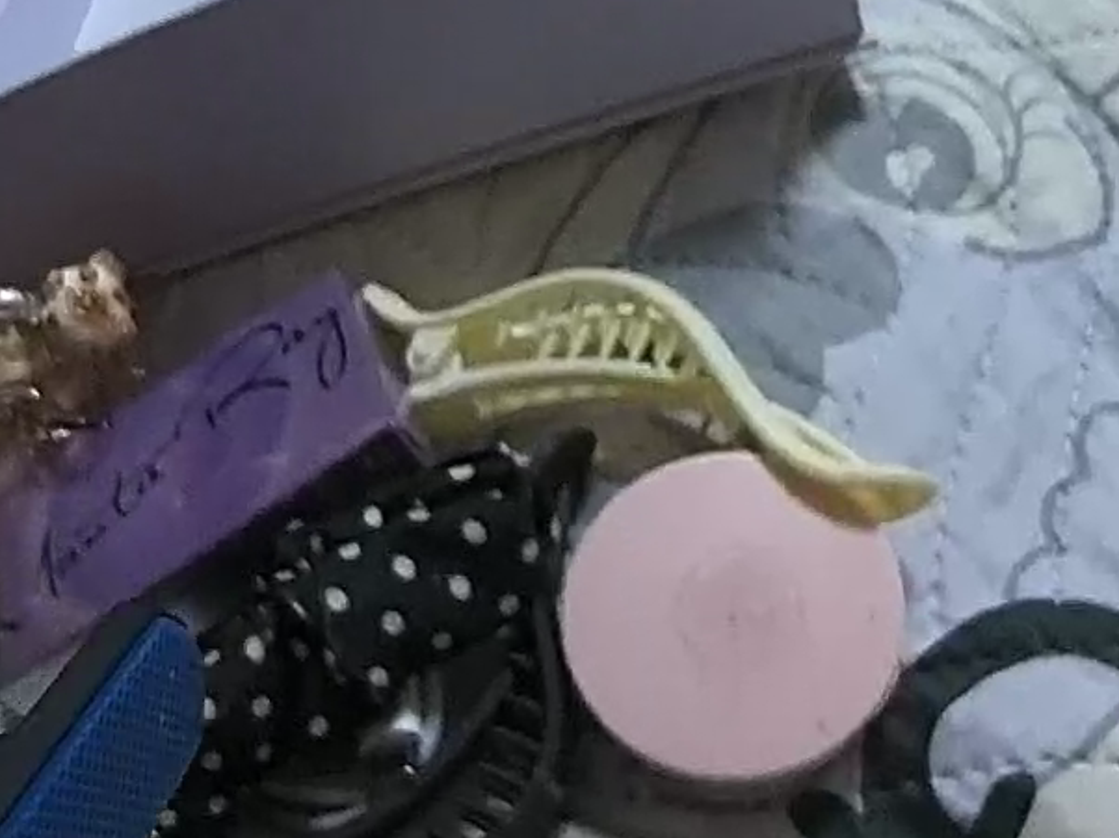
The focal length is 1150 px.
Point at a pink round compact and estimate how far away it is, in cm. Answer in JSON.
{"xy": [731, 632], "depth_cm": 15.8}
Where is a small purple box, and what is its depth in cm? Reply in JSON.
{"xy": [287, 405], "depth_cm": 18.4}
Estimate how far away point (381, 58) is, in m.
0.212
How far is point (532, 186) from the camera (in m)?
0.236
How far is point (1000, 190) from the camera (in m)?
0.222
